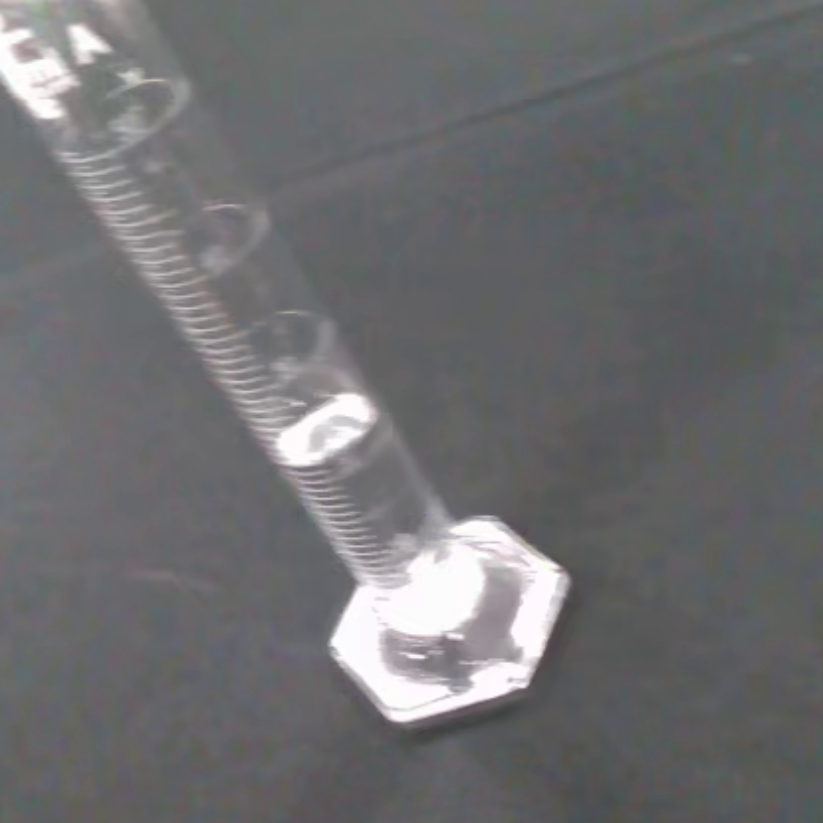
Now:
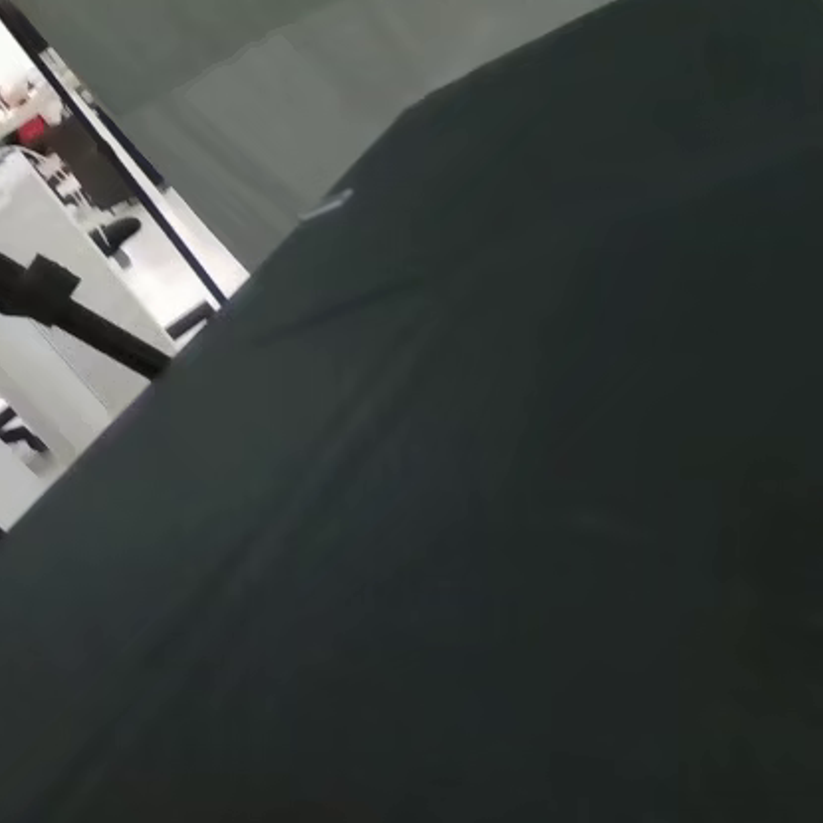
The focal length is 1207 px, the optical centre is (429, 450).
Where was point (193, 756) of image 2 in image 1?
out of view
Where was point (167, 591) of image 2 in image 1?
out of view
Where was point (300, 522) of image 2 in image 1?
out of view
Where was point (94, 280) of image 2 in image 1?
out of view
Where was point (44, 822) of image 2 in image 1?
out of view
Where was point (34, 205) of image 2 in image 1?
out of view
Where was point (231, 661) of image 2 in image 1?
out of view
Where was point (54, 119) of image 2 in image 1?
out of view
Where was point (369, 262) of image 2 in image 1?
out of view
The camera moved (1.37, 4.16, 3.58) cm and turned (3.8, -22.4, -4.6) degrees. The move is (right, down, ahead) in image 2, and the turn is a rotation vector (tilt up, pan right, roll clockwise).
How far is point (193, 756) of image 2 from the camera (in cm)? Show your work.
In image 1: out of view, so can't triangulate
Estimated depth ~ 36.0 cm
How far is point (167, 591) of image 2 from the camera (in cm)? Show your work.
In image 1: out of view, so can't triangulate
Estimated depth ~ 46.3 cm
